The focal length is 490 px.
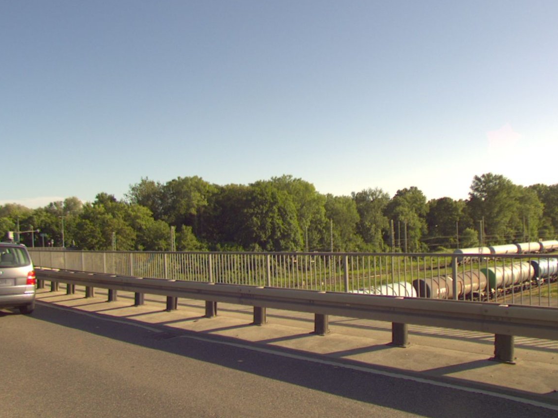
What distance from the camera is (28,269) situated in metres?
9.28

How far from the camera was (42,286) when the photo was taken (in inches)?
376

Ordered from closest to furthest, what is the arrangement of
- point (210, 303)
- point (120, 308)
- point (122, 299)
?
point (210, 303)
point (120, 308)
point (122, 299)

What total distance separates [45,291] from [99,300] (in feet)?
8.75

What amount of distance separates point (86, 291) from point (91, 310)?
6.52 feet

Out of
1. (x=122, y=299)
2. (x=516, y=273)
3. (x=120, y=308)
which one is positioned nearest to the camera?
(x=516, y=273)

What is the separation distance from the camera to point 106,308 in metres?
10.9

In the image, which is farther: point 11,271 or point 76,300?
point 76,300

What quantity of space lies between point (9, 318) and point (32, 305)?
1193mm

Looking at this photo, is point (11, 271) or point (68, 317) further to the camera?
point (68, 317)

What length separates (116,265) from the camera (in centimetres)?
1768

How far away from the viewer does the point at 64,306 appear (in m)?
11.8

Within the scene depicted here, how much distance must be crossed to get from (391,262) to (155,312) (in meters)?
4.84

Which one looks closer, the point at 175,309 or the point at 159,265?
the point at 175,309

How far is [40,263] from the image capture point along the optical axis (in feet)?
32.6

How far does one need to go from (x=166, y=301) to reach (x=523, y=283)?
7568 millimetres

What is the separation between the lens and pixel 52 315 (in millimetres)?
10201

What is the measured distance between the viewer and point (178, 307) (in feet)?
33.1

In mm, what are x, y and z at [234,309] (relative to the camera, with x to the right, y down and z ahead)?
(-901, 1952, 9636)

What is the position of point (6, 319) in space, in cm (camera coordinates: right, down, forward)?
(-561, 221, 991)

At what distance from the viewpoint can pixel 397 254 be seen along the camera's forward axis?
9346 millimetres

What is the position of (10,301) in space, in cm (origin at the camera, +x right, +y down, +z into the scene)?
(-501, 168, 903)

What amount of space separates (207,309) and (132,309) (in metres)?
1.82
